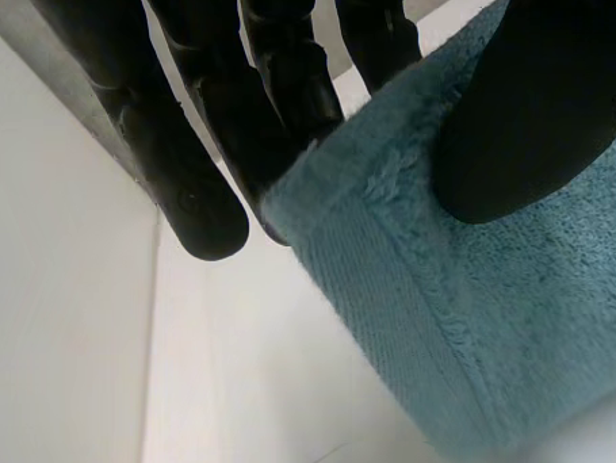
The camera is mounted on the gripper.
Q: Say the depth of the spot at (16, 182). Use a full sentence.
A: Relative to the camera, the spot at (16, 182) sits at a depth of 468mm.
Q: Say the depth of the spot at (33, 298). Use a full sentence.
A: Relative to the camera, the spot at (33, 298) sits at a depth of 389mm.
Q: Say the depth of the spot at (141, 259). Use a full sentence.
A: Relative to the camera, the spot at (141, 259) sits at a depth of 581mm.
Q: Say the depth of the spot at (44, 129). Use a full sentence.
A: Relative to the camera, the spot at (44, 129) sits at a depth of 580mm.
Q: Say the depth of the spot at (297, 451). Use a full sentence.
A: Relative to the camera, the spot at (297, 451) sits at a depth of 275mm.
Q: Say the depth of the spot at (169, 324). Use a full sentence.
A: Relative to the camera, the spot at (169, 324) sits at a depth of 474mm.
